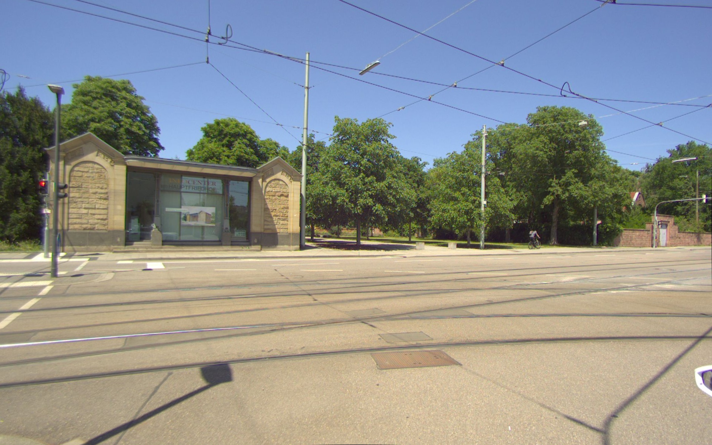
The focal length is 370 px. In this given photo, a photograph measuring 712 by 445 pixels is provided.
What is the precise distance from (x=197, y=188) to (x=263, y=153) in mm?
19575

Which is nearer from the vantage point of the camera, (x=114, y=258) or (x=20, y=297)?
(x=20, y=297)

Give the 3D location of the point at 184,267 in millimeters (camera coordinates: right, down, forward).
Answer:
(-5585, 1300, 11725)

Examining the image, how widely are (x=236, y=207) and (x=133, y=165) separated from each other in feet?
25.2

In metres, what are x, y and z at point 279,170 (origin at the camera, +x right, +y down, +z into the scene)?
(-4.77, -3.15, 21.93)

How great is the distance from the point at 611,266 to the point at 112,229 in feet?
75.3

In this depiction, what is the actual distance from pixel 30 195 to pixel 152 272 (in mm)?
11763

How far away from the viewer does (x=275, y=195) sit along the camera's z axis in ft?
71.8

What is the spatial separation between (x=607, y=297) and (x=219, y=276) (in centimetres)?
959

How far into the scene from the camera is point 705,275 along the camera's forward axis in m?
13.2

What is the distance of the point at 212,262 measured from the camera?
1360 centimetres

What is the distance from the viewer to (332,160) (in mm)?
24267

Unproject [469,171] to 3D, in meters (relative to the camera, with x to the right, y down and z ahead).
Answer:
(9.57, -4.46, 31.58)

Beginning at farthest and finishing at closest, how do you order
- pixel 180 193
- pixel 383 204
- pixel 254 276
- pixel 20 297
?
pixel 383 204, pixel 180 193, pixel 254 276, pixel 20 297

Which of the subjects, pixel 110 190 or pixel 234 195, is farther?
pixel 234 195

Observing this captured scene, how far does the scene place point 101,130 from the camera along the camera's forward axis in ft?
97.5

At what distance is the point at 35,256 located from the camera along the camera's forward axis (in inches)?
580

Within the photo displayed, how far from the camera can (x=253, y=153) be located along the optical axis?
37696 millimetres

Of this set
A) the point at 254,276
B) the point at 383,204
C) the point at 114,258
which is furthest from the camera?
the point at 383,204

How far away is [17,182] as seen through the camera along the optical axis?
16.7m

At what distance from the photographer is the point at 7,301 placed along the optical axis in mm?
6574

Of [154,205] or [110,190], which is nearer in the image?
[110,190]

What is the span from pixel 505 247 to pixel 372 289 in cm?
2401
